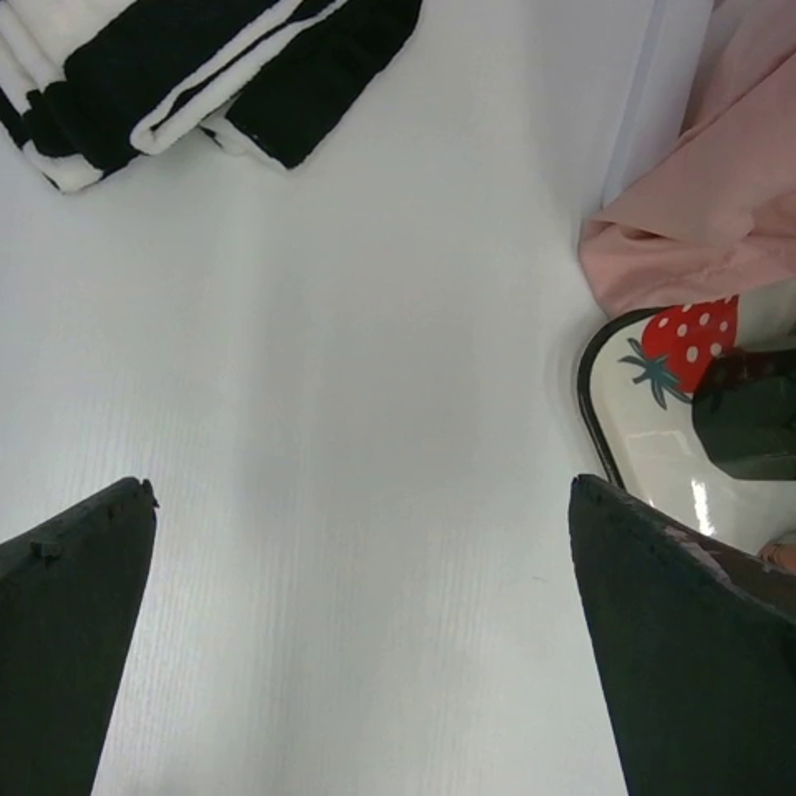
1. Is the tray @ (740, 513) beyond where the jaws end up after a 70mm advance along their pointing direction? True or false?
True.
2. How close are the fingertips to the black-and-white striped cloth @ (105, 75), distance-wise? (in millimetres)
~284mm.
3. Give me the side offset to the tray @ (740, 513), measured from the fingertips. (in millimetres)
227mm to the right.
